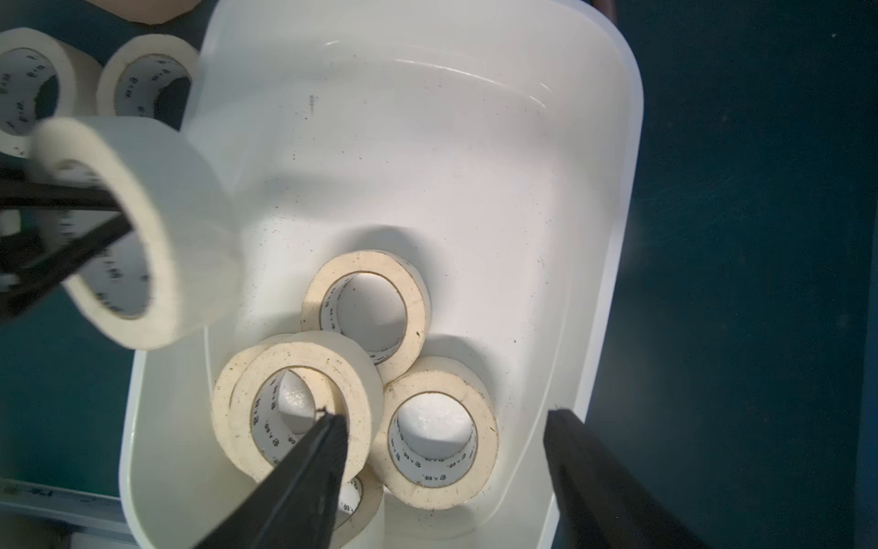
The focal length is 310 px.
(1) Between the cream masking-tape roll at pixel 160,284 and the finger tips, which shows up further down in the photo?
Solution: The finger tips are further down in the photo.
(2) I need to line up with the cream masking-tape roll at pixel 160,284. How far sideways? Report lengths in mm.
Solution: Roughly 134 millimetres left for the cream masking-tape roll at pixel 160,284.
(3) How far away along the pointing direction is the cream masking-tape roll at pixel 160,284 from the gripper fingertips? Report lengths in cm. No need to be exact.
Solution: It's 6 centimetres.
